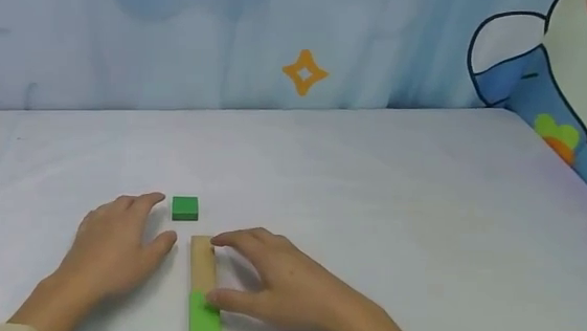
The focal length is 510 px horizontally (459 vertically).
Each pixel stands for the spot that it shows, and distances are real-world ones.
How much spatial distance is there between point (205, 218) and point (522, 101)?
58.4 centimetres

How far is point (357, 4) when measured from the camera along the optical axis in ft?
2.265

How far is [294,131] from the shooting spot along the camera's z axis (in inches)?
29.77

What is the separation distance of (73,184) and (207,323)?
0.247 meters

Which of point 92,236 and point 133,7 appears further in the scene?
point 133,7

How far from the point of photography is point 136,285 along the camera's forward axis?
48.0 cm

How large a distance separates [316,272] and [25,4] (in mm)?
489

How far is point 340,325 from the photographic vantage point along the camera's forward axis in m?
0.428

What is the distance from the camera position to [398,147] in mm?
763

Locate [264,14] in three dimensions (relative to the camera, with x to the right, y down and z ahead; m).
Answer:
(-0.039, -0.222, 0.666)

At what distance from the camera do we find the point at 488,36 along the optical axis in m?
0.801

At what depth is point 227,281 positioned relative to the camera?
0.537 meters

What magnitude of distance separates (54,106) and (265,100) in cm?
31.6

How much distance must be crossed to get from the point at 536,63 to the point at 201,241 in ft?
2.021

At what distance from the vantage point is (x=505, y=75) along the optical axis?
0.859m

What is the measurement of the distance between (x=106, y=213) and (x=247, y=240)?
15.7 cm

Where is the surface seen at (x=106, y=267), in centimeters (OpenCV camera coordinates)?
(-16.7, 10.2, 45.2)

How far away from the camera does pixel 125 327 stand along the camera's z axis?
48.4 cm

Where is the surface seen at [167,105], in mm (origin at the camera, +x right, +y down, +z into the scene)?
(-189, -99, 750)
